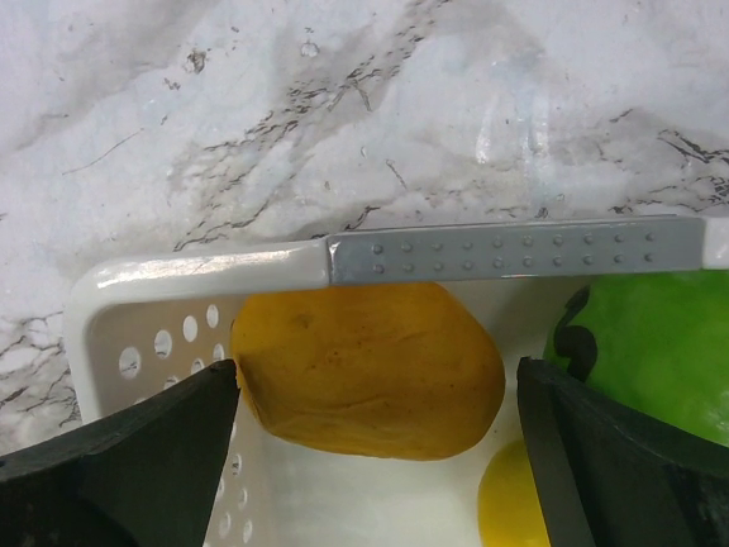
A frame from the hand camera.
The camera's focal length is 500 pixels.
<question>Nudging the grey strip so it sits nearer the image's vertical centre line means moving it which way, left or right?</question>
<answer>Left.</answer>
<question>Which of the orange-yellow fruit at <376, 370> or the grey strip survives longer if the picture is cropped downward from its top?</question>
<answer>The orange-yellow fruit.</answer>
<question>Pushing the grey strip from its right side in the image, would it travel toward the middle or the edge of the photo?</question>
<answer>The middle.</answer>
